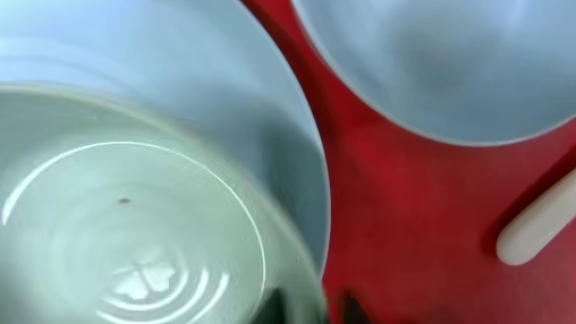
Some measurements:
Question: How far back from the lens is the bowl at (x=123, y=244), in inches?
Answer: 5.3

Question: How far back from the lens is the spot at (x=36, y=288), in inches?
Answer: 5.2

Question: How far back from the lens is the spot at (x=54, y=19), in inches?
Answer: 4.7

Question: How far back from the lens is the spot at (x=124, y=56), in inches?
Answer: 4.9

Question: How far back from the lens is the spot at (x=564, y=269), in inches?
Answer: 6.7

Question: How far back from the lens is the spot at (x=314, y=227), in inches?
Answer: 5.5

